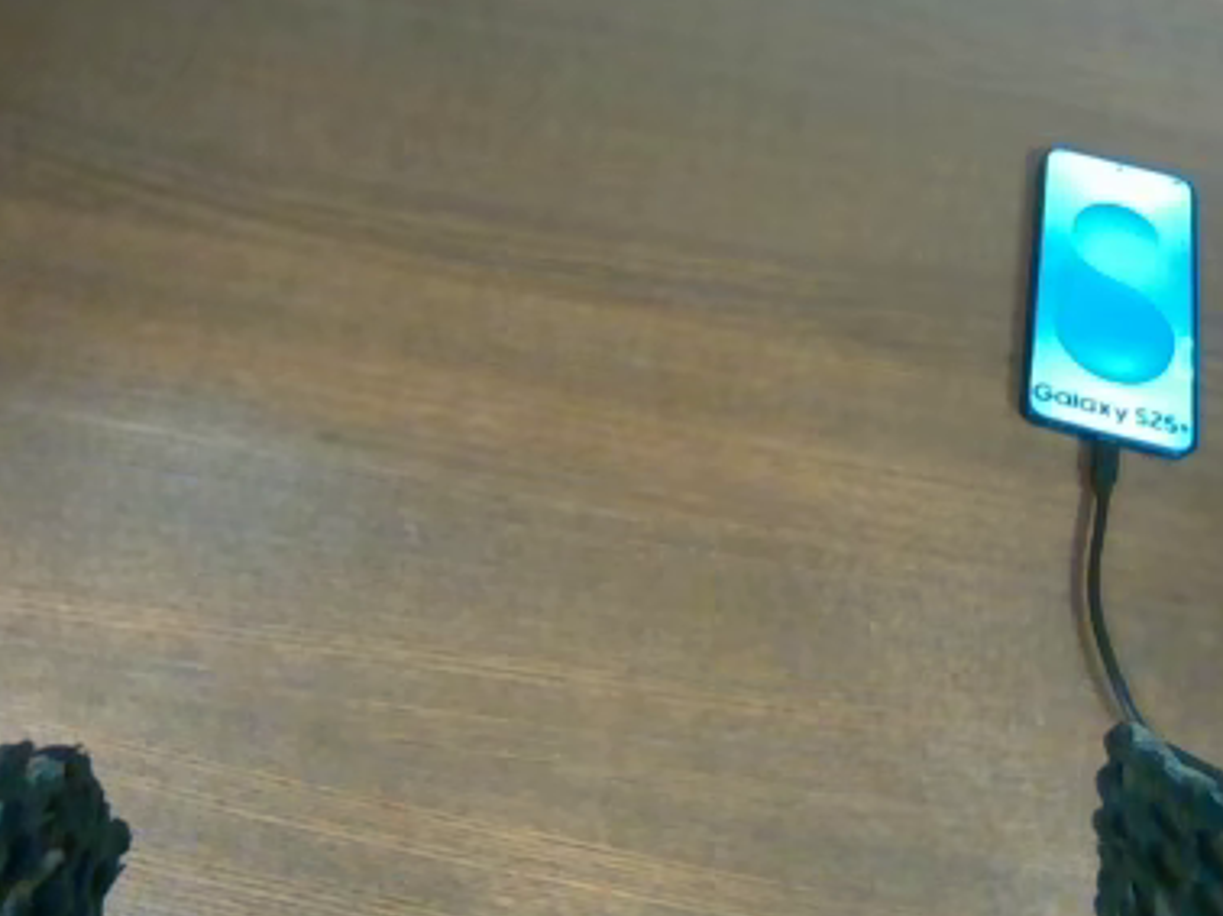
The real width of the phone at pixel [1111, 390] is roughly 8 centimeters.
